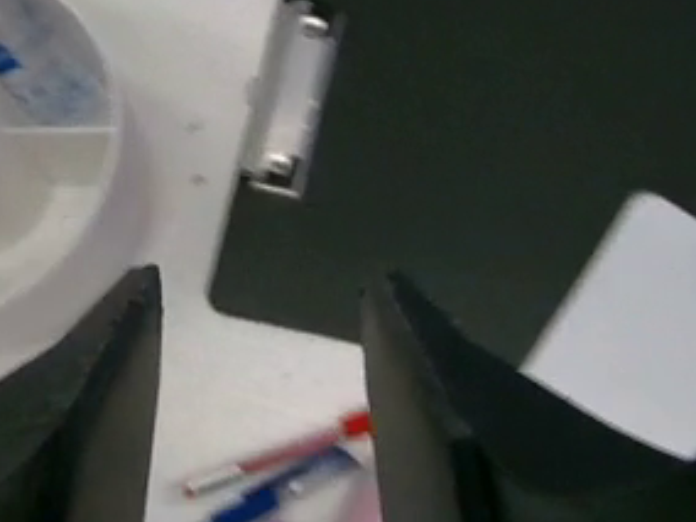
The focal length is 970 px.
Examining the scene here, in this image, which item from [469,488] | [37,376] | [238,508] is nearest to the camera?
[469,488]

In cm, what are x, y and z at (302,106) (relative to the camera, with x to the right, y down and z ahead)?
(-2.2, -7.3, 45.1)

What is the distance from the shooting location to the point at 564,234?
44.3 cm

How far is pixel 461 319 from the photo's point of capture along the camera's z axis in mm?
434

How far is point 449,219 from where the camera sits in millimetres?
443

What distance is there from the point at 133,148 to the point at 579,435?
0.333 meters

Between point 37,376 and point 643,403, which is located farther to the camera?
point 643,403

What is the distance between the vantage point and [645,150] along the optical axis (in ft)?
1.485

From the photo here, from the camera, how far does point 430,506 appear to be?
89mm

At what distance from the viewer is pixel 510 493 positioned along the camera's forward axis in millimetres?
65

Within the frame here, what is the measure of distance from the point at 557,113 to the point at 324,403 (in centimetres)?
17.2

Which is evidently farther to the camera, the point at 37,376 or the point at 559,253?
the point at 559,253

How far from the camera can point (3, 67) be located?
1.186 feet

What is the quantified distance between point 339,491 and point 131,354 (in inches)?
12.26

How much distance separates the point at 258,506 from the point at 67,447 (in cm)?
33.4

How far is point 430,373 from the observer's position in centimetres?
10.1

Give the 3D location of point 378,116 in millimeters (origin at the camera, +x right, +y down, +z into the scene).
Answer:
(14, -69, 454)

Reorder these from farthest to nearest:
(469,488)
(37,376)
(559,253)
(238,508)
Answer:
1. (559,253)
2. (238,508)
3. (37,376)
4. (469,488)

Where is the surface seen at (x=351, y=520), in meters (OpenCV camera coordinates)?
(0.001, 0.099, 0.387)

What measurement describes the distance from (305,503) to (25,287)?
152mm

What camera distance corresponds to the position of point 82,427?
0.089 metres

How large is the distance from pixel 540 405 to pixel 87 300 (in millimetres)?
334

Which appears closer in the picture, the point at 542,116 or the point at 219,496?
the point at 219,496
